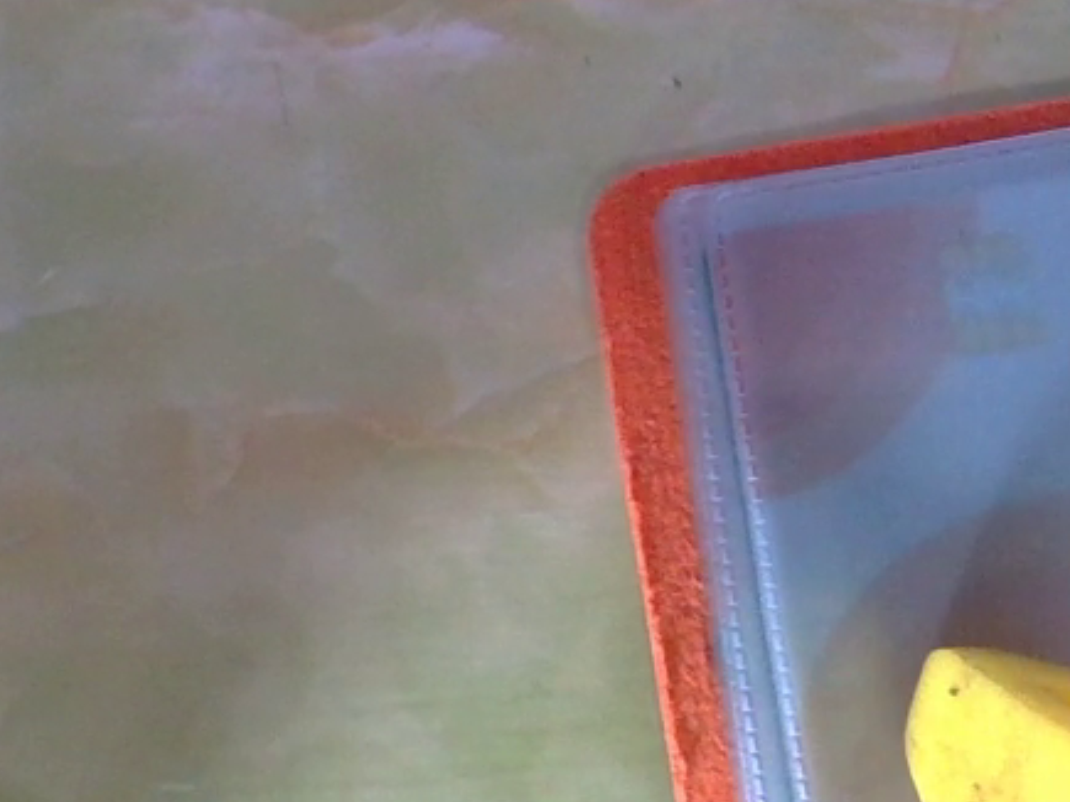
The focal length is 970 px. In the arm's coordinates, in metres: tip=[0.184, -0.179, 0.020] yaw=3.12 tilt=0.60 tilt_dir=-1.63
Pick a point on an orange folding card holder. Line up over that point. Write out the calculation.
Orange folding card holder: pixel (628, 262)
Going straight down, the gripper lands at: (427, 618)
Error right in the image ≈ 0.022 m
Error up in the image ≈ 0.038 m
Image right, in the arm's axes = (cos(yaw), sin(yaw)) = (cos(3.12), sin(3.12)) = (-1.000, 0.022)
Image up, in the arm's axes = (-sin(yaw), cos(yaw)) = (-0.022, -1.000)
Move = error right · image right + error up · image up = 0.022 · (-1.000, 0.022) + 0.038 · (-0.022, -1.000) = (-0.023, -0.038) m
Goal = tip + move = (0.184, -0.179) + (-0.023, -0.038) = (0.161, -0.217) m
Distance to move = √((-0.023)² + (-0.038)²) = 0.044 m
Already lined up (within 0.02 m)? 0.044 ≥ 0.02, so no
